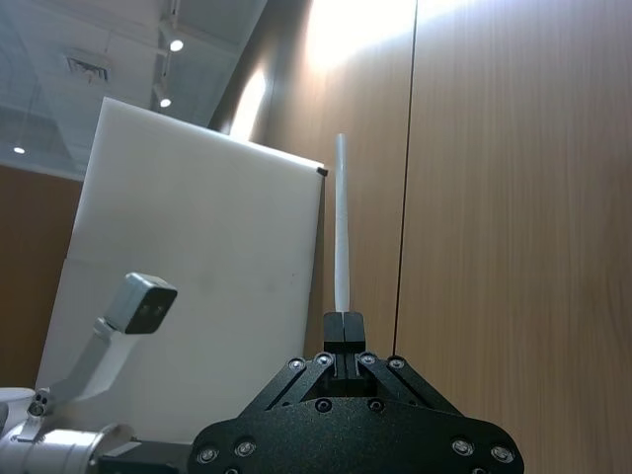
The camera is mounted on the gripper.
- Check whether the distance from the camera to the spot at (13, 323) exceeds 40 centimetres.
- Yes
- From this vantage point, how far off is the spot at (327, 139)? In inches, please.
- Estimated at 41.7 inches.
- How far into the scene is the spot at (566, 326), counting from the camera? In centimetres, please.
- The depth is 39.5 centimetres.
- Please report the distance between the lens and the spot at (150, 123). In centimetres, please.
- Estimated at 82.6 centimetres.
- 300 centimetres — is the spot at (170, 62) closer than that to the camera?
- No
